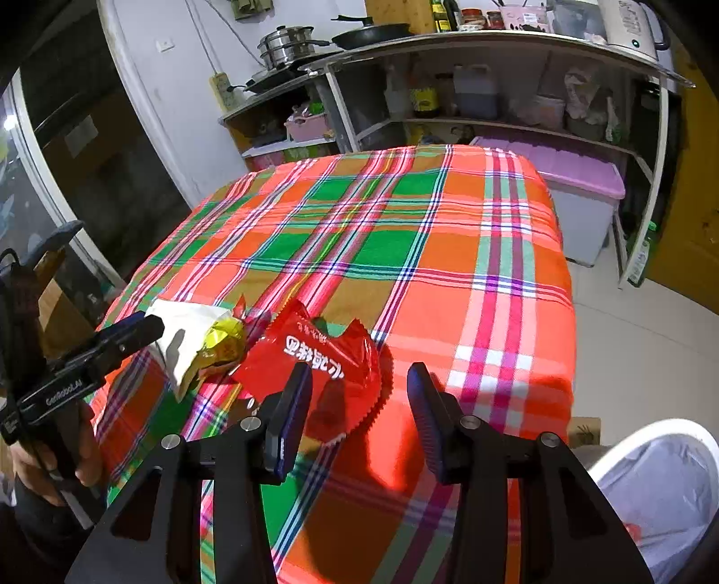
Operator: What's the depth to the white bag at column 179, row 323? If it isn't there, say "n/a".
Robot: 18.7 centimeters
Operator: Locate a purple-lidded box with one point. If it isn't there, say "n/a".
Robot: column 579, row 179
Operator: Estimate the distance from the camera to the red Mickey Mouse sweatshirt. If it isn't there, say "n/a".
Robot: n/a
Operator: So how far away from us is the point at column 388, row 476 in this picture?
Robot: 11.0 centimeters
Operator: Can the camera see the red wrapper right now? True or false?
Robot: true
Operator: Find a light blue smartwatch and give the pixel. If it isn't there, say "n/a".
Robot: n/a
